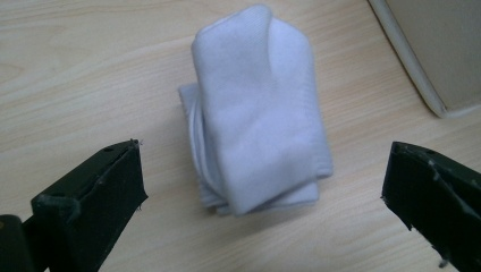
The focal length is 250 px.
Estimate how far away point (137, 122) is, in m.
0.155
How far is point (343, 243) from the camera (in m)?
0.153
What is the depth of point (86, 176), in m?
0.065
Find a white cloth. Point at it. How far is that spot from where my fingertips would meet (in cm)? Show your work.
Where the fingertips would meet: pixel (262, 140), depth: about 11.2 cm
White cloth: pixel (261, 155), depth: about 11.9 cm
Ahead = object depth - fingertip depth = 11.9 - 11.2 = 0.7 cm
Right of the fingertips: about 0.0 cm
Down from the fingertips: about 0.8 cm
Straight-line distance = sqrt(ahead^2 + right^2 + down^2) = sqrt(0.7^2 + 0.0^2 + 0.8^2) = 1.1 cm
